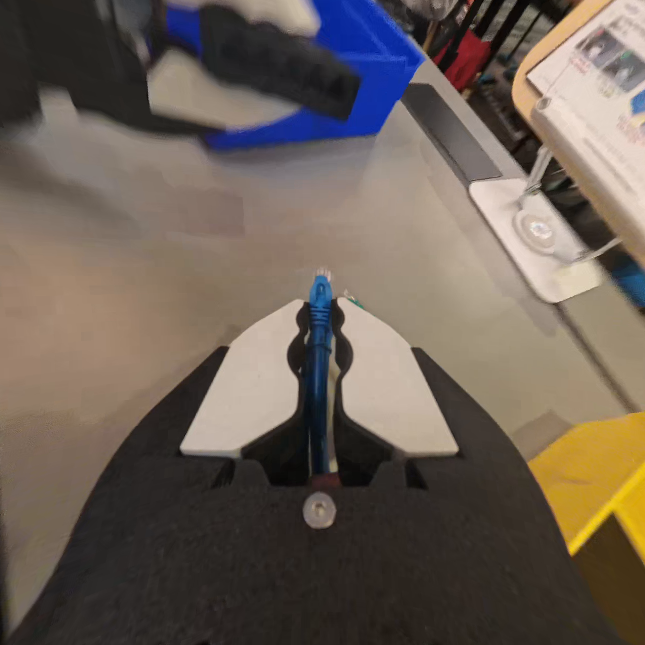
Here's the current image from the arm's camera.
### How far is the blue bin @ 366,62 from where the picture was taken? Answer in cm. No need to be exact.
The camera is separated from the blue bin @ 366,62 by 31cm.

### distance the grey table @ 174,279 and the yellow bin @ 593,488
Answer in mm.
The actual distance between the grey table @ 174,279 and the yellow bin @ 593,488 is close to 359mm.

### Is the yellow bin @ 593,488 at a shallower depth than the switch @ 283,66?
No.

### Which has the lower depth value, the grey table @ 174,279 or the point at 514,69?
Between the grey table @ 174,279 and the point at 514,69, the one closer to the camera is the grey table @ 174,279.

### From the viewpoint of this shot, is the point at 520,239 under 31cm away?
No.

